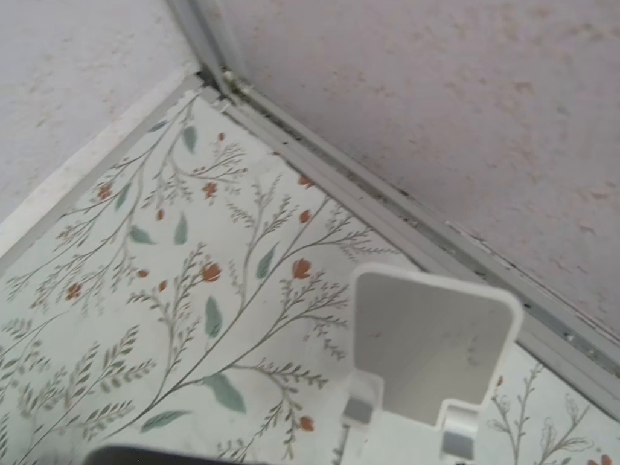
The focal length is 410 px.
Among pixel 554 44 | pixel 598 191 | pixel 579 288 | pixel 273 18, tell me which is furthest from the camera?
pixel 273 18

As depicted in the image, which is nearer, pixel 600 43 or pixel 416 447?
pixel 600 43

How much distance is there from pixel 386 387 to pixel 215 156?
0.823 ft

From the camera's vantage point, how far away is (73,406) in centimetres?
29.7

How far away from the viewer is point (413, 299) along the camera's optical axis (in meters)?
0.16

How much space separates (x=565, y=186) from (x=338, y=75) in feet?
0.58

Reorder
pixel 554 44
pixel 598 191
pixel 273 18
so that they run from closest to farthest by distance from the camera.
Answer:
pixel 554 44, pixel 598 191, pixel 273 18

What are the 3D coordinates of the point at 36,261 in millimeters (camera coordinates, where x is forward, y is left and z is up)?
(365, 252, -25)

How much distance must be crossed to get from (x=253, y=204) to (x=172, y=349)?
0.409 feet

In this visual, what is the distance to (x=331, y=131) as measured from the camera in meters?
0.40

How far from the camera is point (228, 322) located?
299 millimetres

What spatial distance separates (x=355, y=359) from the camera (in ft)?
0.64

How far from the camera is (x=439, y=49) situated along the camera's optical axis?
0.756 ft

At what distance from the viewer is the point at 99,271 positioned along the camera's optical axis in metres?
0.34

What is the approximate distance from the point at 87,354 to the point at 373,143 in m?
0.28

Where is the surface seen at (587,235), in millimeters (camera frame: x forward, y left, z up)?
(240, -162, -3)

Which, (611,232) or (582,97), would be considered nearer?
(582,97)

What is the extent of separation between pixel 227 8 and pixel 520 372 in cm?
37.1

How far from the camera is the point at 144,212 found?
14.22 inches

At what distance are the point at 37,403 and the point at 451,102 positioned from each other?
0.36 m

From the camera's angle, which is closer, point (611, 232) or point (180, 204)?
point (611, 232)

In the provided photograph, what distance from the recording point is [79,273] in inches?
13.73

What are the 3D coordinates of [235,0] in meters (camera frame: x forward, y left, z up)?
(0.368, 0.067, 0.190)
